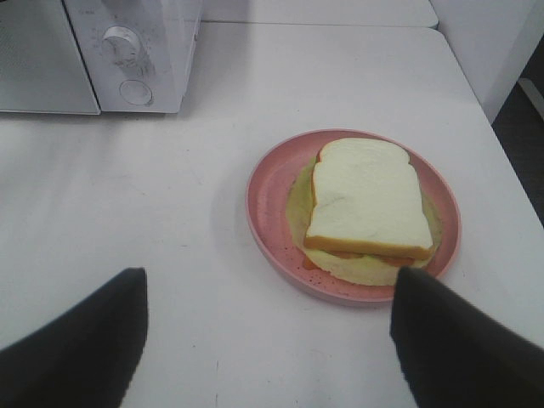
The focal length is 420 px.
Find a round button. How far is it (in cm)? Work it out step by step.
Position in the image: (134, 93)
Endpoints: (120, 92), (151, 92)
Span in pixels = 151 - 120 = 31 px
Physical span ≈ 3.6 cm
Depth = focal length × physical span / span in pixels = 420 × 3.6 / 31 = 48.8 cm
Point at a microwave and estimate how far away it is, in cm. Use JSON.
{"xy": [91, 57], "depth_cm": 45.7}
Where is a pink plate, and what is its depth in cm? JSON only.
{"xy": [274, 174], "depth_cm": 46.1}
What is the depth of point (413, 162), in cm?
45.8
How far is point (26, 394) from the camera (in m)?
0.06
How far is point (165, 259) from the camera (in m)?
0.40
